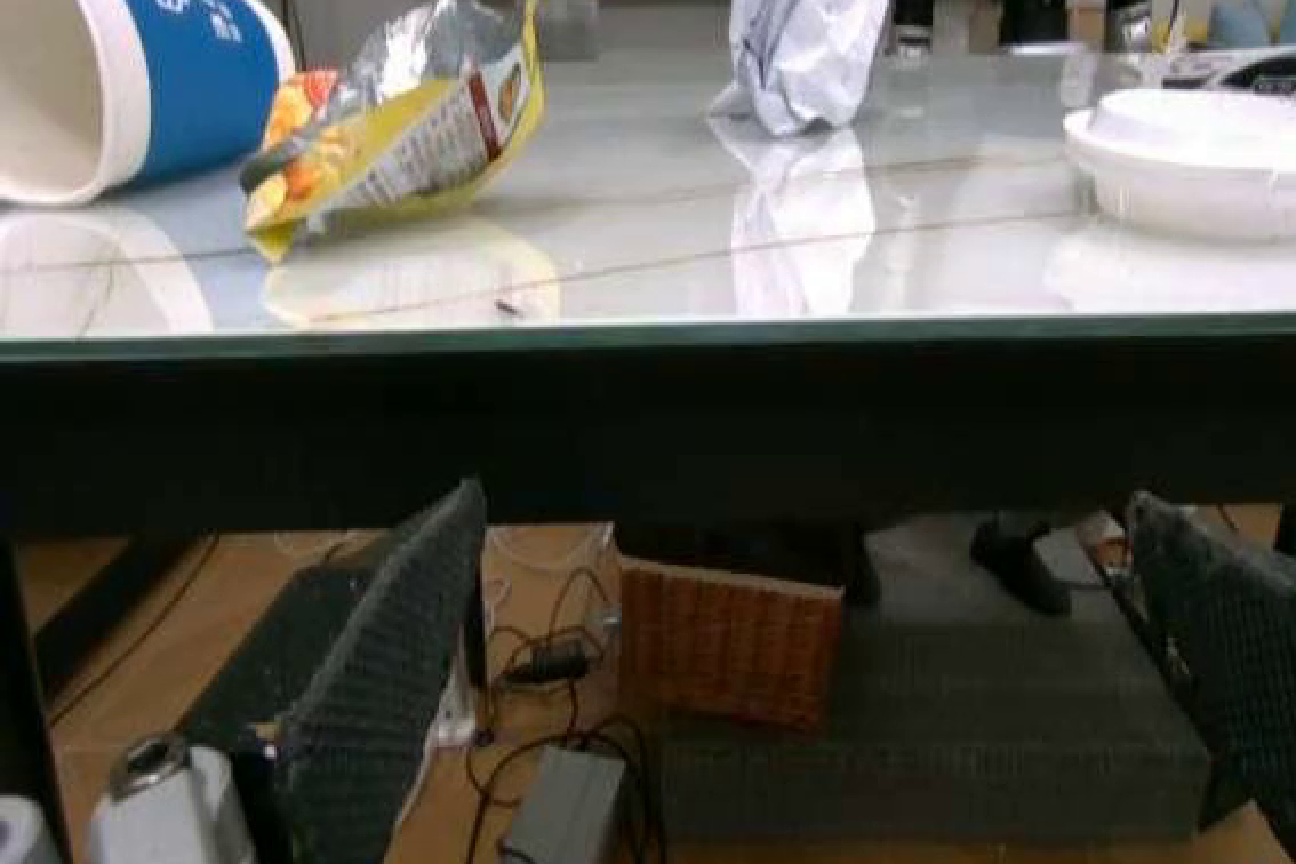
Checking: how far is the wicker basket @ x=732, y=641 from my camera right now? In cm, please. 101.0
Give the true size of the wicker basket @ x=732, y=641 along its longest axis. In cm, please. 29.2
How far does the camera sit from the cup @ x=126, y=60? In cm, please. 26.7
